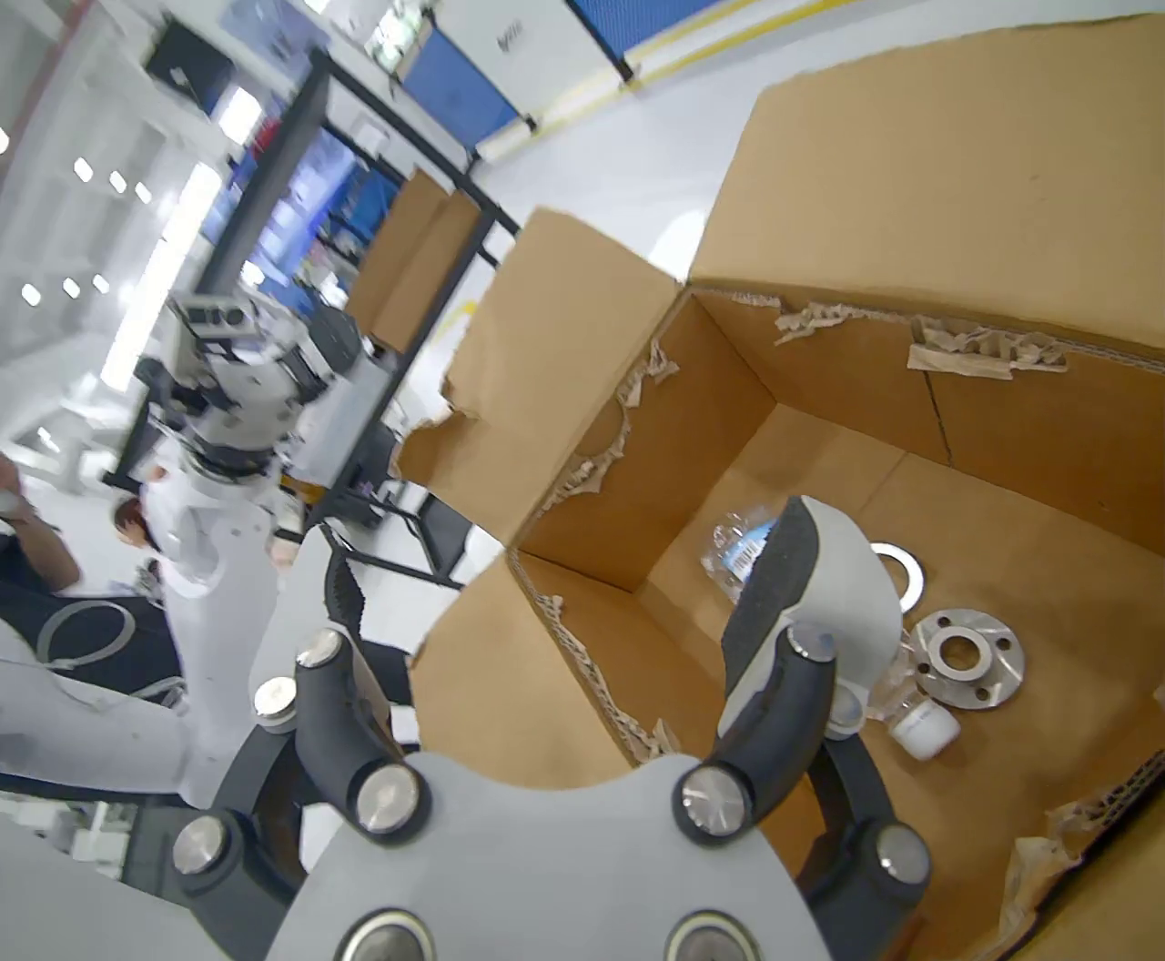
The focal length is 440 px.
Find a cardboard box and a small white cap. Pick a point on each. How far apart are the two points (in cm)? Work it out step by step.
Cardboard box: at (936, 191), depth ~ 18.0 cm
Small white cap: at (928, 729), depth ~ 23.0 cm
Difference across the image ~ 26.6 cm
Depth difference = 23.0 - 18.0 = 5.0 cm
Total distance = sqrt(difference across the image**2 + depth difference**2) = sqrt(26.6**2 + 5.0**2) = 27.1 cm
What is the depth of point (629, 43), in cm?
230.6
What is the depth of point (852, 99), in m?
0.22
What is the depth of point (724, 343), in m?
0.34
